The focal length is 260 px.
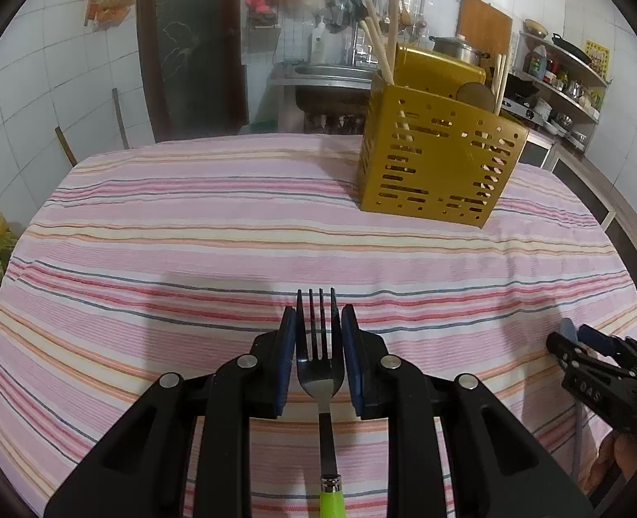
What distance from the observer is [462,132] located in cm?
17.7

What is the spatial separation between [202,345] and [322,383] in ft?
0.30

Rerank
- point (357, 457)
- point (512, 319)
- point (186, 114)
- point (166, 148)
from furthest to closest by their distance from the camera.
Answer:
point (186, 114), point (166, 148), point (512, 319), point (357, 457)

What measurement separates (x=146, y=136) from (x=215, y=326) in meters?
1.76

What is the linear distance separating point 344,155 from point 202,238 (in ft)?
0.68

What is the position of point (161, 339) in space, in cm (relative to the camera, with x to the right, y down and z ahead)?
(-10.8, 5.6, 14.7)

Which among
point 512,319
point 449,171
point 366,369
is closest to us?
point 366,369

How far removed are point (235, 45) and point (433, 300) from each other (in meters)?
1.50

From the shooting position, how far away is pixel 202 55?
0.97 m

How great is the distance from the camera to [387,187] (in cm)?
23.1

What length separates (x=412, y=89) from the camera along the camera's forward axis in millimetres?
154

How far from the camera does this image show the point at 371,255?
0.21 metres

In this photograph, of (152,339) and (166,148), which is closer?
(152,339)

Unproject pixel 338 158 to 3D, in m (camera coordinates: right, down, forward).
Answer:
(0.026, -0.127, 0.307)

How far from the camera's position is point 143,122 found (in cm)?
118.9

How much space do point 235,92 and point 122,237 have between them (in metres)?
1.38

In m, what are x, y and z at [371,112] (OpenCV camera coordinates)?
(0.051, -0.139, 0.212)

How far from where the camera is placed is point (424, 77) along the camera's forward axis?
0.20 meters

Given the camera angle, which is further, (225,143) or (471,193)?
(225,143)

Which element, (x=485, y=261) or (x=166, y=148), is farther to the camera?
(x=166, y=148)

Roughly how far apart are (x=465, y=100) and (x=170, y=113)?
166.4 cm

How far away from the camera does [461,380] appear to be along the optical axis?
64 mm

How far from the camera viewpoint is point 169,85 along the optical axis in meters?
1.07
